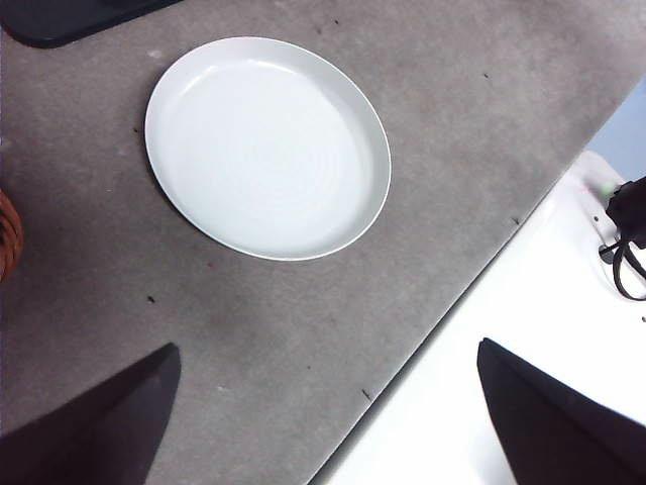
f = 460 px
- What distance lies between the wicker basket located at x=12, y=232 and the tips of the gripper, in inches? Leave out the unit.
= 7.5
